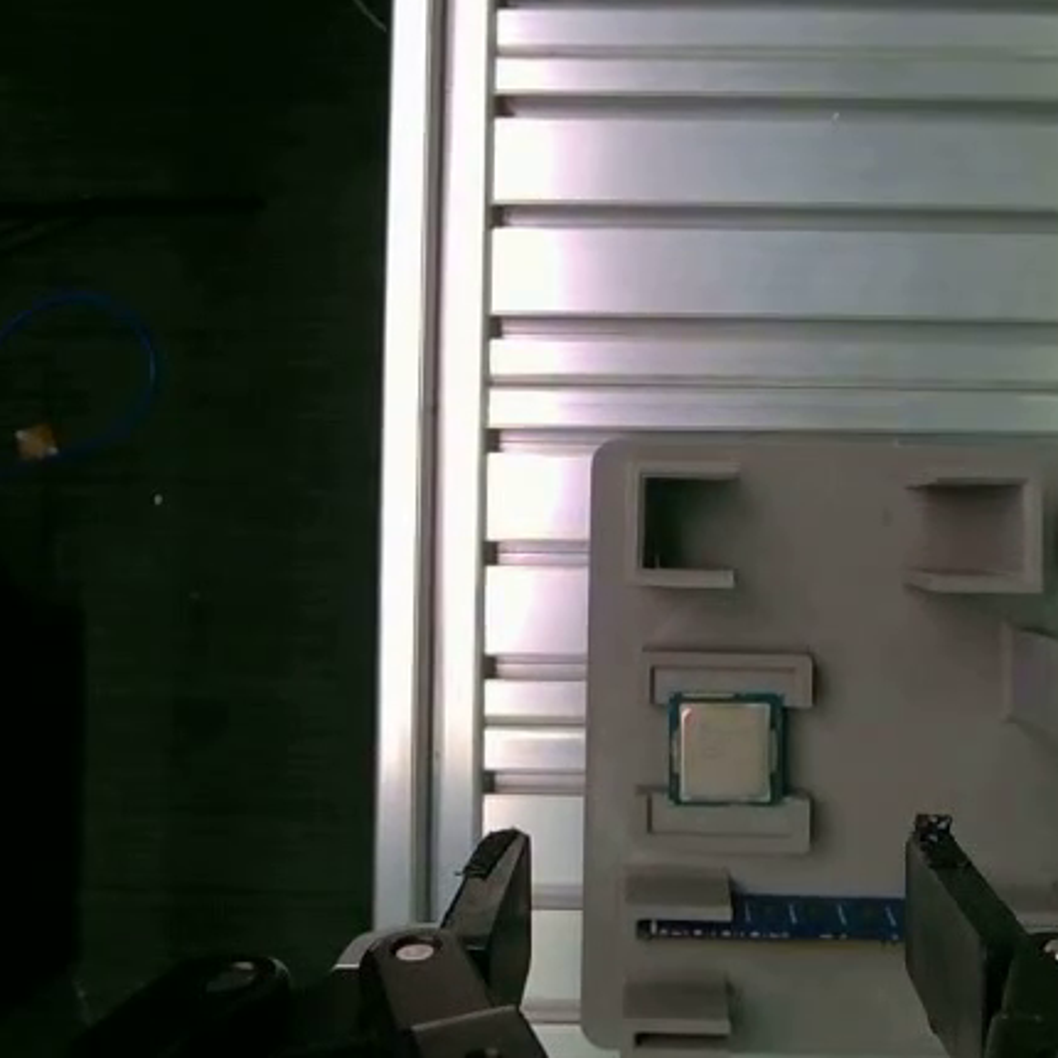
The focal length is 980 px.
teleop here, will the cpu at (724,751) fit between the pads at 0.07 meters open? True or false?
True.
